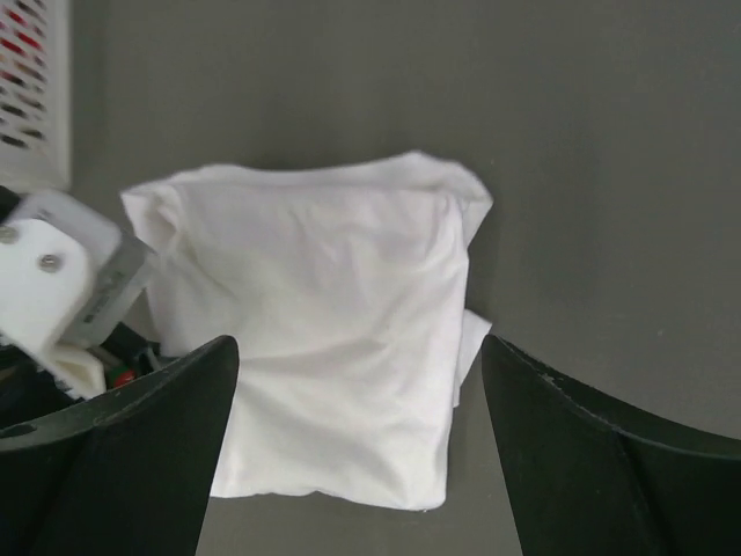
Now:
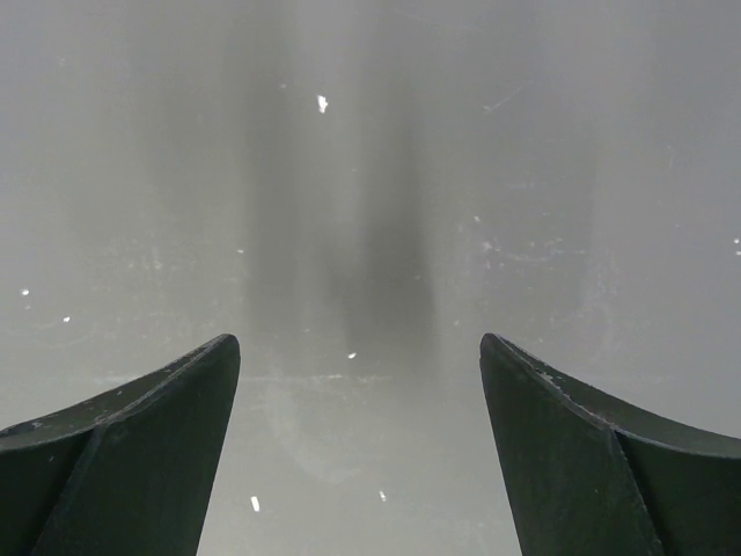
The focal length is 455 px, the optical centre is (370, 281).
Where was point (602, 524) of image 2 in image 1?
on the gripper
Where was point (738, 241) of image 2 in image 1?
hidden
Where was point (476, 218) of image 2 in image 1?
hidden
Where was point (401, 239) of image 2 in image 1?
[453, 440]
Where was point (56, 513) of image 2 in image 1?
on the gripper
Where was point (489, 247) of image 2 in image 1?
hidden
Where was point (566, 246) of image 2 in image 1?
hidden
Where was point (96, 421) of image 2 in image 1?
on the gripper
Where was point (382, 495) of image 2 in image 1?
out of view
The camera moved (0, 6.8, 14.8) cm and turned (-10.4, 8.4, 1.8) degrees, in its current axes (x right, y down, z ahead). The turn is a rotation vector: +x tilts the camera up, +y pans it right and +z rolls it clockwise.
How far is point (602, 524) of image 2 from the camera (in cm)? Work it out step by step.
Match in image 1: it moves with the camera, so can't triangulate
Depth ≈ 7.4 cm
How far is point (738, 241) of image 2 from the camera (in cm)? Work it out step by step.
Match in image 1: hidden, so can't triangulate
Depth ≈ 18.7 cm
